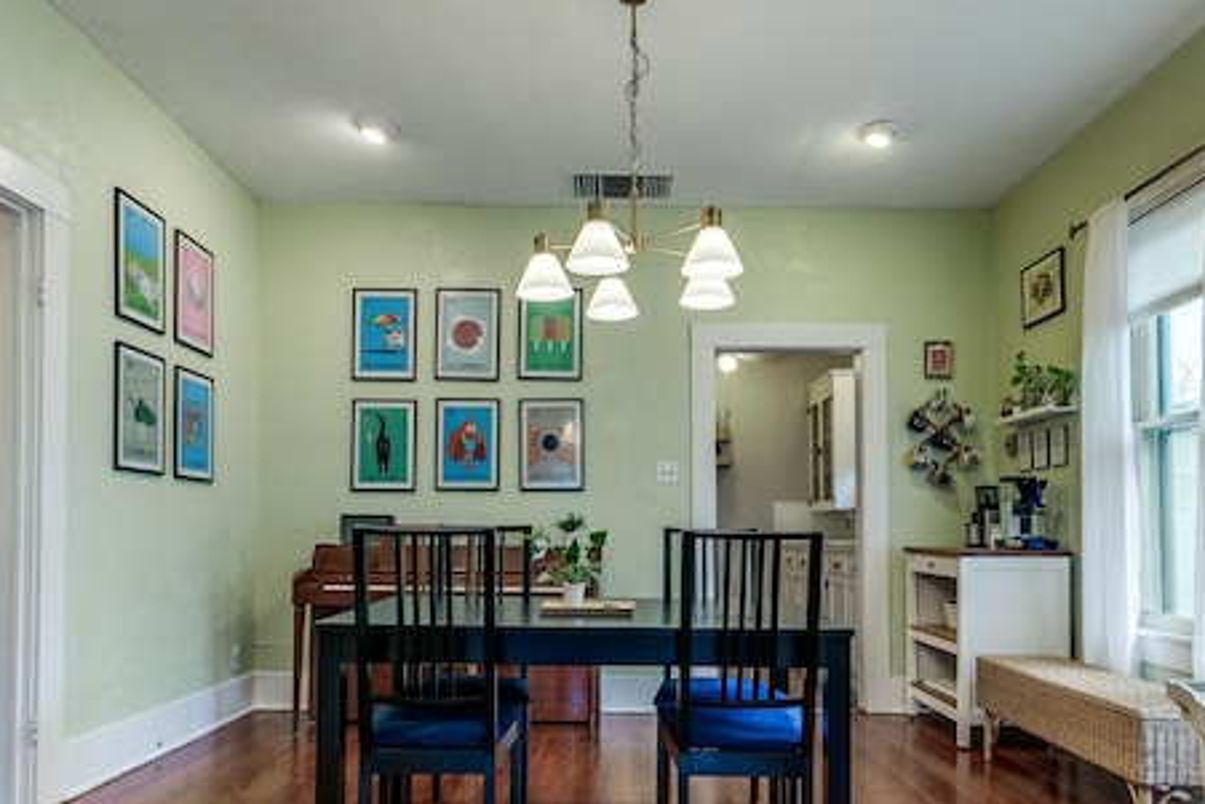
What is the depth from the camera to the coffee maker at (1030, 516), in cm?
403.1
